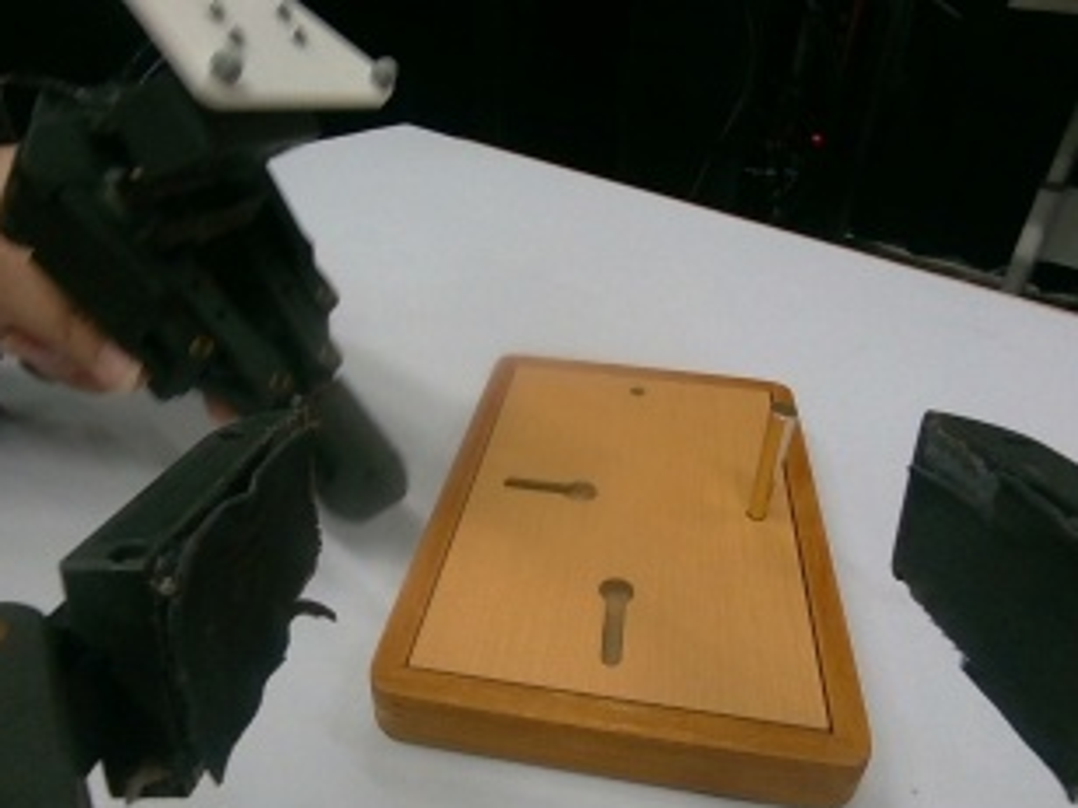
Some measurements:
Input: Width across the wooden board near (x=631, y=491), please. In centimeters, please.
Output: 12 centimeters
